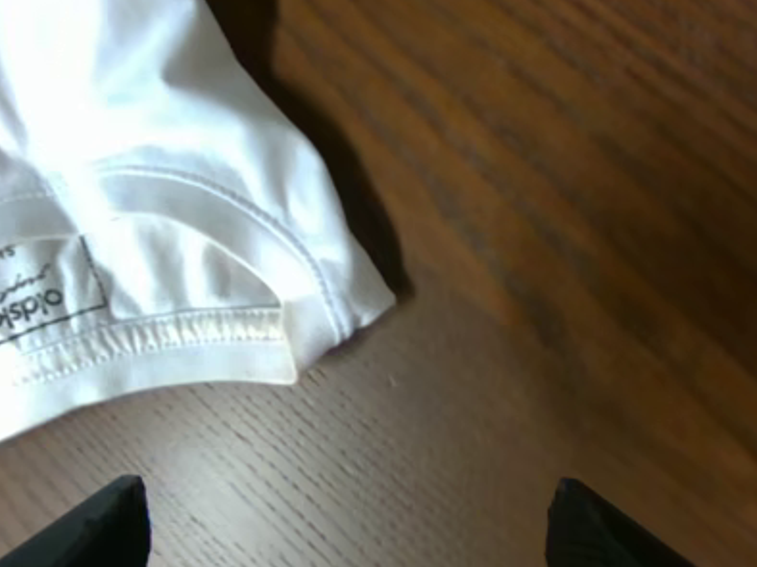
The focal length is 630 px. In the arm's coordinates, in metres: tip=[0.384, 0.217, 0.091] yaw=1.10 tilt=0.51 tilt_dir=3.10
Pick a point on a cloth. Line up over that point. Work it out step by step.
Cloth: pixel (91, 246)
Spot straight below the gripper: (422, 424)
Gap right in the image ~ -0.097 m
Gap up in the image ~ 0.054 m
Image right, in the arm's axes = (cos(yaw), sin(yaw)) = (cos(1.10), sin(1.10)) = (0.454, 0.891)
Image up, in the arm's axes = (-sin(yaw), cos(yaw)) = (-0.891, 0.454)
Move = gap right * image right + gap up * image up = -0.097 * (0.454, 0.891) + 0.054 * (-0.891, 0.454) = (-0.092, -0.062) m
New position = tip + move = (0.384, 0.217) + (-0.092, -0.062) = (0.292, 0.155) m
Length of the move = sqrt((-0.092)**2 + (-0.062)**2) = 0.111 m
Lined up before moving (within 0.02 m)? 0.111 >= 0.02, so no
